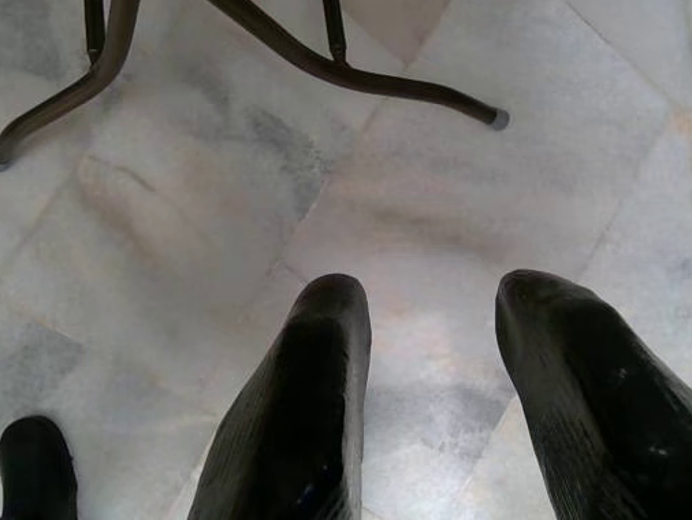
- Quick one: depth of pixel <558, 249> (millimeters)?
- Depth: 683 millimeters.
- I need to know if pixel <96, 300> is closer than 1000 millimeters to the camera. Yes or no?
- yes
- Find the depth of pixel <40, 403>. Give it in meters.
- About 0.654 meters from the camera.
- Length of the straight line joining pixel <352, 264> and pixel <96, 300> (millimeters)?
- The distance is about 311 millimeters.
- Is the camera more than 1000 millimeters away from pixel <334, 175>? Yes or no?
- no
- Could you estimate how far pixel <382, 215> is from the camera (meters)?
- Estimated at 0.687 meters.
